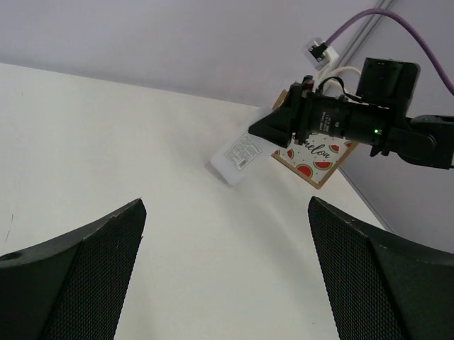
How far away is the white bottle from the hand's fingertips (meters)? 0.379
